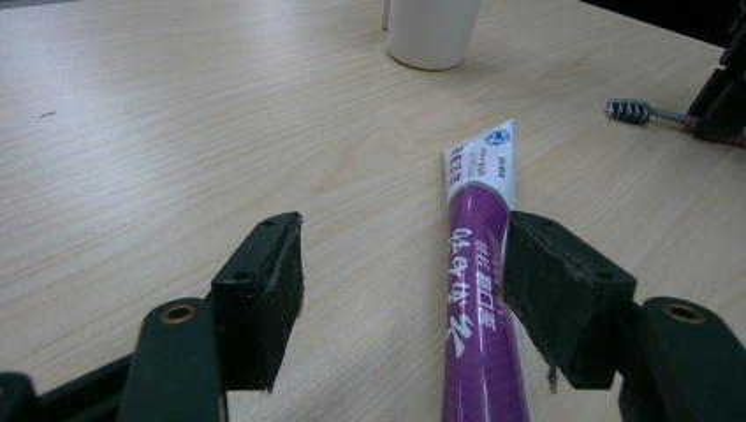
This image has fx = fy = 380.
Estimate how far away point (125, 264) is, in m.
0.161
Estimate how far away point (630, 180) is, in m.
0.240
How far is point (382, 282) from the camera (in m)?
0.169
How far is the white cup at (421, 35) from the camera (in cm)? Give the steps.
Physical size: about 6.8 cm
Endpoints: (387, 35), (470, 35)
Size in pixels = 470 - 387 = 83 px
Depth = focal length * physical size / size in pixels = 380 * 6.8 / 83 = 31.1 cm
